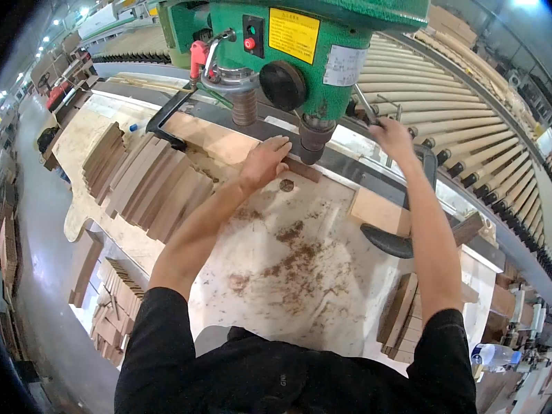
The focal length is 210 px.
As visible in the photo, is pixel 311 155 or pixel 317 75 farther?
pixel 311 155

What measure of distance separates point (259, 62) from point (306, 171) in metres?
0.288

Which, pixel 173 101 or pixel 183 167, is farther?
pixel 173 101

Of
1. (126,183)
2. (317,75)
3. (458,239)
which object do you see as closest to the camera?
(317,75)

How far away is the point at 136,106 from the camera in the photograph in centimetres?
62.2

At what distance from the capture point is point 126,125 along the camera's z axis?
24.32 inches

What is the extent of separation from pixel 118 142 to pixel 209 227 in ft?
1.458

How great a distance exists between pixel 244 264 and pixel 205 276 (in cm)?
9.4

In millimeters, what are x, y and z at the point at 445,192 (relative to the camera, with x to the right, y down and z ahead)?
(562, -51, 539)

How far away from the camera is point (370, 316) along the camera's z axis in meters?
0.399

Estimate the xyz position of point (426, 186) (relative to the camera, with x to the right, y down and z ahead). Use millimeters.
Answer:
(262, -38, 301)

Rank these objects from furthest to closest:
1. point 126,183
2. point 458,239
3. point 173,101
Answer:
point 173,101 > point 458,239 > point 126,183

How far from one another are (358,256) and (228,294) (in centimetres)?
30.4

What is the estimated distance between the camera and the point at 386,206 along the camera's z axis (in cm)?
45.6

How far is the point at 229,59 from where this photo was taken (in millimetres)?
336

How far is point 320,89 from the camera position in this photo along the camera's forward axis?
0.248 metres

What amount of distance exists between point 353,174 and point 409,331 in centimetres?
39.1

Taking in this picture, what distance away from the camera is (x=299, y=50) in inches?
8.49

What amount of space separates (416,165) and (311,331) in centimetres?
39.7

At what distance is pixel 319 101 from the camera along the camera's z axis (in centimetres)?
26.9

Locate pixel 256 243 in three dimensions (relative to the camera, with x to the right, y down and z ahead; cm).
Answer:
(-4.3, 8.1, 46.3)

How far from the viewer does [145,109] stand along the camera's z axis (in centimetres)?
61.0

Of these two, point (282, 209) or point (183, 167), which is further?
point (282, 209)
